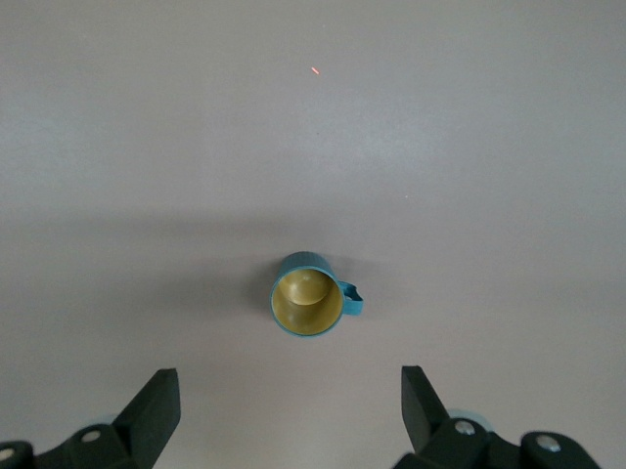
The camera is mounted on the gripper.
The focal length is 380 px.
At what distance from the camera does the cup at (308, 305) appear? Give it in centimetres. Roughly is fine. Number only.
50
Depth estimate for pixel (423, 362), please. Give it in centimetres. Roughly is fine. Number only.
53
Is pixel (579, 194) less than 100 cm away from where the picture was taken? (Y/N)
Y
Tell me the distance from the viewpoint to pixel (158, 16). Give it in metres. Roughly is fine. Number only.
0.45
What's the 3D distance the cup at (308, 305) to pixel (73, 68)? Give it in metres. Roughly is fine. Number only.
0.41
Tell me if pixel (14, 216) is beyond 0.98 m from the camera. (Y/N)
N
